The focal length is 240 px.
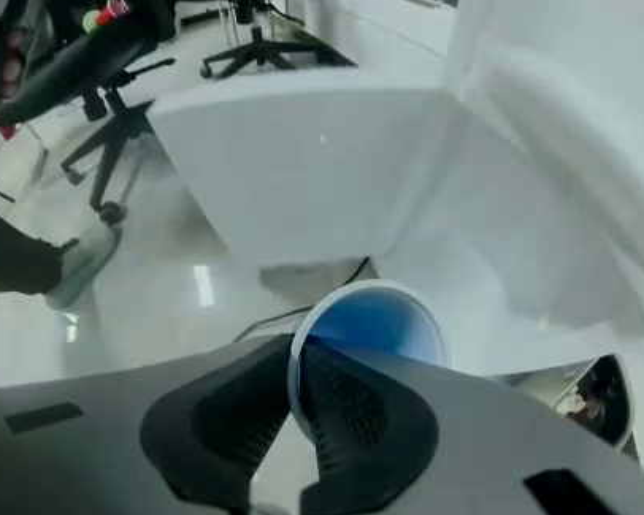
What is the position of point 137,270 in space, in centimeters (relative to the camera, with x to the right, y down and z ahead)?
(-44.6, 4.5, 49.5)

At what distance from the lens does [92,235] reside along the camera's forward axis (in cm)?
51.9

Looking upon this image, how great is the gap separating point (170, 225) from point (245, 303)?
0.971ft

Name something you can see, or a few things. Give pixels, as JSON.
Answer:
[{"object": "blue cup", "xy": [370, 325]}]

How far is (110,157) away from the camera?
0.50 meters

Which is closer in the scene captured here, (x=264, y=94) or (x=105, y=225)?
(x=264, y=94)

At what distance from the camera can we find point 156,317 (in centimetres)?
45.7

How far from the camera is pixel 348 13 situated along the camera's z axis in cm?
67.3

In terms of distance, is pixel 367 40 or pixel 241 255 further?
pixel 367 40

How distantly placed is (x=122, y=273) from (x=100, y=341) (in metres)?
0.17

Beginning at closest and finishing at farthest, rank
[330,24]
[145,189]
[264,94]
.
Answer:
[264,94] < [145,189] < [330,24]

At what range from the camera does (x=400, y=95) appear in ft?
0.63

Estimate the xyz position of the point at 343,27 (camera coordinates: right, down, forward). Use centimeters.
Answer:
(11.1, -97.7, 74.6)

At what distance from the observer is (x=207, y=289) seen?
491 mm

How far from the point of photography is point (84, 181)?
1.988 ft

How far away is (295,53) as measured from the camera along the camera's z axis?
0.91 m

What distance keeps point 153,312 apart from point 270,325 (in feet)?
0.87

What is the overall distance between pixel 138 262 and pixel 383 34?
103.3 cm
